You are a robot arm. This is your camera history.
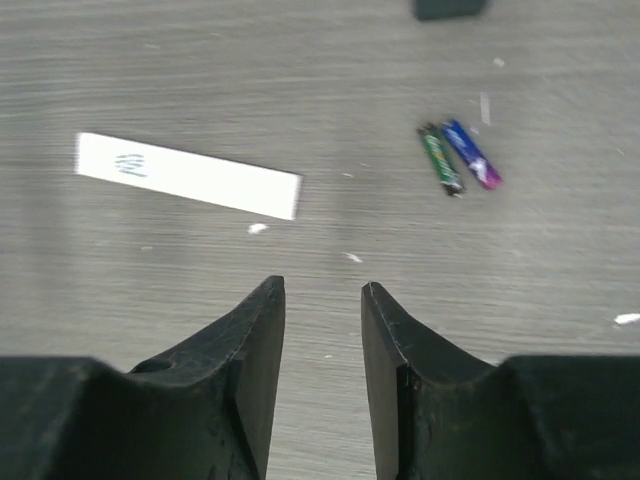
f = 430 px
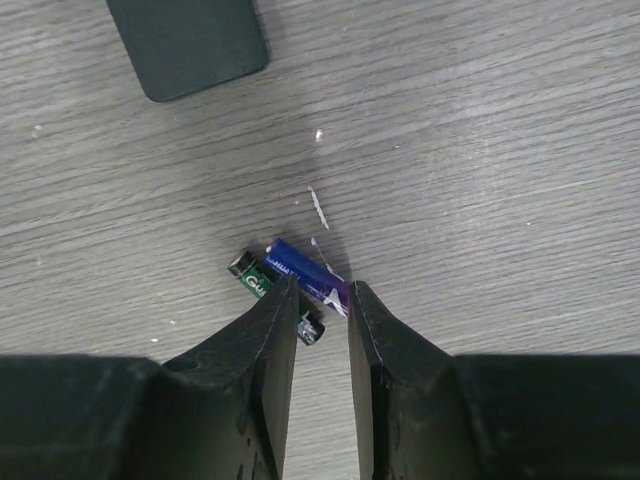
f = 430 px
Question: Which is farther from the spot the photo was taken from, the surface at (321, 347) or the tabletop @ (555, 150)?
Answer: surface at (321, 347)

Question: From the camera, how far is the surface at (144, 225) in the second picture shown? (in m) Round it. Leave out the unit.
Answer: 0.16

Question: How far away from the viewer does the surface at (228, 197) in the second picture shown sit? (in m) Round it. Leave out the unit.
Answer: 0.15

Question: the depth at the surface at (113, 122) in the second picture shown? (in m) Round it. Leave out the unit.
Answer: 0.14

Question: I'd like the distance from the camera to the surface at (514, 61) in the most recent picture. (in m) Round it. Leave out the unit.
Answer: 0.14

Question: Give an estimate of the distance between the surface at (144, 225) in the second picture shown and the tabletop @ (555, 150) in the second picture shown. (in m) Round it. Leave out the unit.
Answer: 0.15

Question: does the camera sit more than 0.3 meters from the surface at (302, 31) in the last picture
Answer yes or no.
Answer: no

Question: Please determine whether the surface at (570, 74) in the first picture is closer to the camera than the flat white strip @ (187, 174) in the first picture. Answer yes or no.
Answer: yes

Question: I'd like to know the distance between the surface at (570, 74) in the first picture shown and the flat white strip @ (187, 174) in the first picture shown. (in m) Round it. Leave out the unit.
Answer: 0.23

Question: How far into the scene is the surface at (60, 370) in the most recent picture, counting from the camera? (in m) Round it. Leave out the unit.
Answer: 0.03

